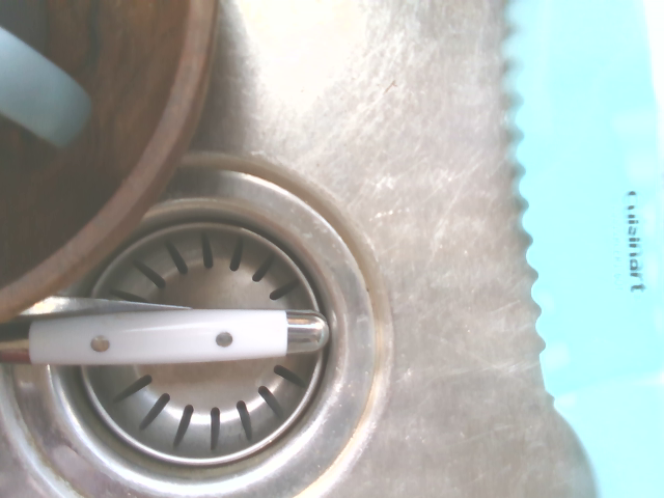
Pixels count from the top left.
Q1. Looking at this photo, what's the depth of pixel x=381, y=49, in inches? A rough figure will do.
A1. 8 in

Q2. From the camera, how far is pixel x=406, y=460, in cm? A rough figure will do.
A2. 20 cm

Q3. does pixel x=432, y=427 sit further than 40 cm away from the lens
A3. no

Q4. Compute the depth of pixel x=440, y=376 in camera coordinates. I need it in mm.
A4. 202 mm

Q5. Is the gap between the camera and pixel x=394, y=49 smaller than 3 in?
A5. no

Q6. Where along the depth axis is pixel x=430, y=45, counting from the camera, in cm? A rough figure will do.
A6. 20 cm

